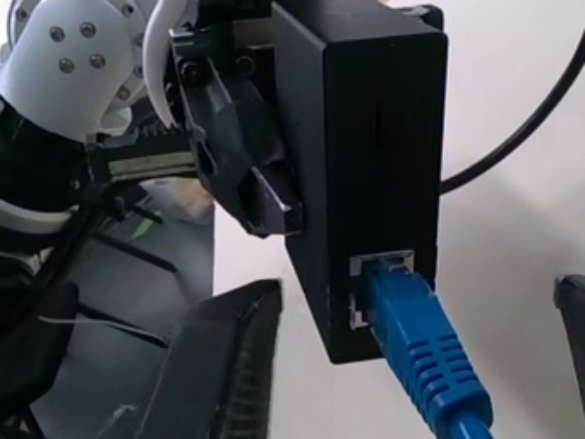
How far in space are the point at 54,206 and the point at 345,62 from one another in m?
0.223

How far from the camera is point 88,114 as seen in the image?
286mm

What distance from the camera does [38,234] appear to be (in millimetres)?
313

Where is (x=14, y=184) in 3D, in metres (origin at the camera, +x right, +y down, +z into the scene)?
(-0.117, -0.015, 0.298)

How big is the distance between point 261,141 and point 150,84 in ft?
0.251

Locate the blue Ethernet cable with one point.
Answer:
[438,374]

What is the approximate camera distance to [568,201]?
0.287 metres

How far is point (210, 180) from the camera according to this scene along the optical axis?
0.584ft

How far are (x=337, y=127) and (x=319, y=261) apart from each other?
31mm

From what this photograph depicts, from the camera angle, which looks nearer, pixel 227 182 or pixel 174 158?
pixel 227 182

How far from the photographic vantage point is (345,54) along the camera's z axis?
0.118m

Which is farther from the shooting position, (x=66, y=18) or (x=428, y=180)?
(x=66, y=18)

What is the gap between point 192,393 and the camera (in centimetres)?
6.8

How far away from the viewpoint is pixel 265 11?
0.629ft

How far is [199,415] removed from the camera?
6.5 centimetres

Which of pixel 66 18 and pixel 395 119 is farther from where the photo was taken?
pixel 66 18

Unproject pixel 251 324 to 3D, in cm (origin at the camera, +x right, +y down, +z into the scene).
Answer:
(-0.5, 1.3, 8.3)
